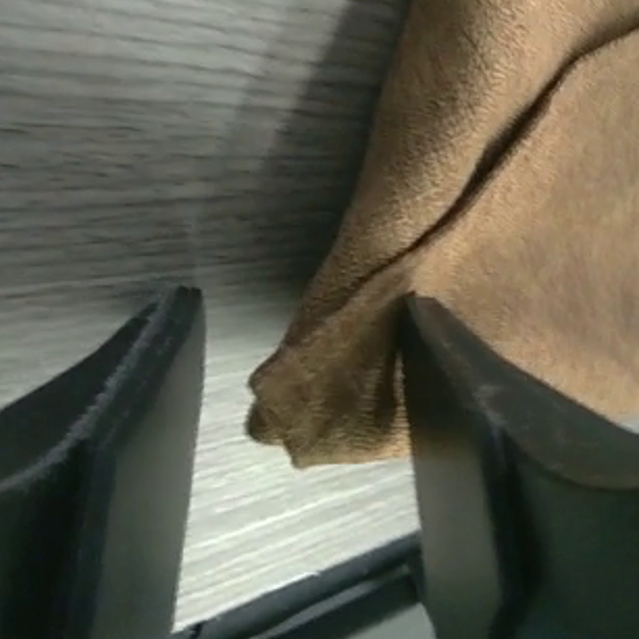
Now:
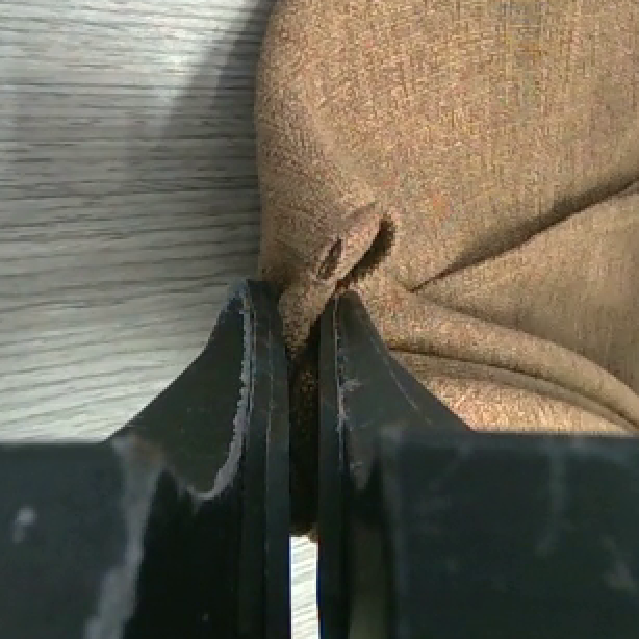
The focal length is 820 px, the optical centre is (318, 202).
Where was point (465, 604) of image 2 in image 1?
on the gripper
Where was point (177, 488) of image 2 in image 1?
on the gripper
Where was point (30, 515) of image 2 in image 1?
on the gripper
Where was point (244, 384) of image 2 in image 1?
on the gripper
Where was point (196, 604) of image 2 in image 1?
on the gripper
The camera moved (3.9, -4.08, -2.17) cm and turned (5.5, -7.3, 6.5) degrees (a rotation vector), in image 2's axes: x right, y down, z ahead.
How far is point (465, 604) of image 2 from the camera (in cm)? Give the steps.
Same point in image 1: it moves with the camera, so can't triangulate
Depth by eye ≈ 3.1 cm
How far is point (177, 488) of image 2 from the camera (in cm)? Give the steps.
Same point in image 1: it moves with the camera, so can't triangulate
Depth by eye ≈ 4.0 cm
